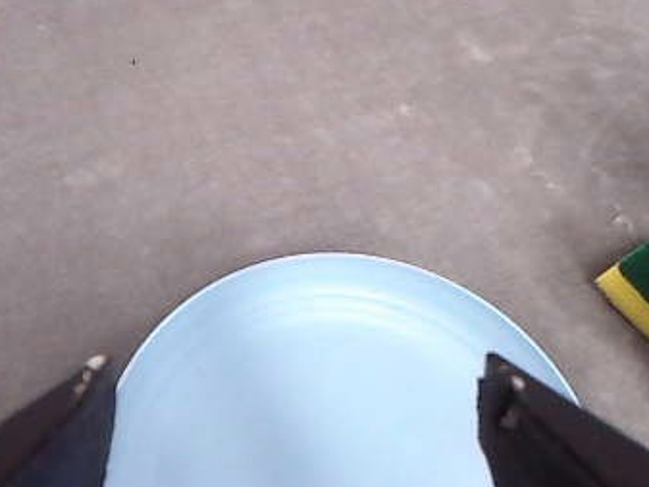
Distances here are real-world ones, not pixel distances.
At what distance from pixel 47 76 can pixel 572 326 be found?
31.1 centimetres

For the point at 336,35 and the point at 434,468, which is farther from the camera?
the point at 336,35

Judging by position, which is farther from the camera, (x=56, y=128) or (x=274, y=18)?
(x=274, y=18)

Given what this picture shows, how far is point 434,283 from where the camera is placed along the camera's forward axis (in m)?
0.41

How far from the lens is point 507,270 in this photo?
1.478 feet

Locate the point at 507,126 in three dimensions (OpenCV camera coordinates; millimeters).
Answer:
(107, -69, 515)

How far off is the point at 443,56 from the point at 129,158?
210mm

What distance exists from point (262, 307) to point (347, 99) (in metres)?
0.16

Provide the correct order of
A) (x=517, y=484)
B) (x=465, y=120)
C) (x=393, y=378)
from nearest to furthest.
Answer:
(x=517, y=484), (x=393, y=378), (x=465, y=120)

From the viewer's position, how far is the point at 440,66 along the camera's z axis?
0.54 m

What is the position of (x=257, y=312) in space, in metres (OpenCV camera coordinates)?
(-0.031, 0.032, 0.402)

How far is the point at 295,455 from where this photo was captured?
1.216ft

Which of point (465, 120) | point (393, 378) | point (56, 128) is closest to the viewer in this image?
point (393, 378)

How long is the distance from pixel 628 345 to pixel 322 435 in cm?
16.4

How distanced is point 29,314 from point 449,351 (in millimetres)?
192

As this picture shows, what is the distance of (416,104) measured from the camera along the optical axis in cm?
51.4

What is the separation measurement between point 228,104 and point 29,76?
0.11 metres

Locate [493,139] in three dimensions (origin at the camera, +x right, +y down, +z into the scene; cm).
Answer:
(9.8, -6.0, 50.7)

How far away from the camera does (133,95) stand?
0.48 meters

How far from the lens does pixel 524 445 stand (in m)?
0.11

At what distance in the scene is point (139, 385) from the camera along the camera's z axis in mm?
364

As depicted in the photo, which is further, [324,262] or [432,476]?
[324,262]

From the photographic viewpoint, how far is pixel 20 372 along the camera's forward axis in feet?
1.24
